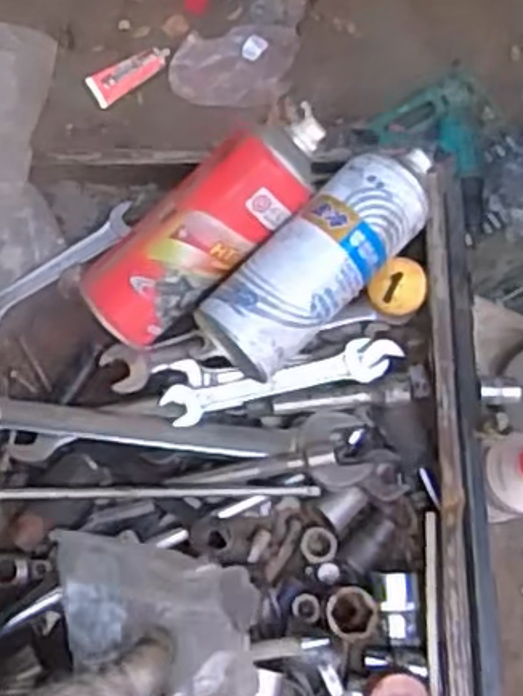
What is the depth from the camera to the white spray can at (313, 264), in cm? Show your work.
Edge pixels: (223, 354), (428, 156)
Physical size across the view ~ 18.3 cm
Size in the image = sqrt((428 - 223)**2 + (354 - 156)**2) = 285 px
Focal length ~ 950 px
Depth = focal length * physical size / size in the image = 950 * 18.3 / 285 = 61.0 cm
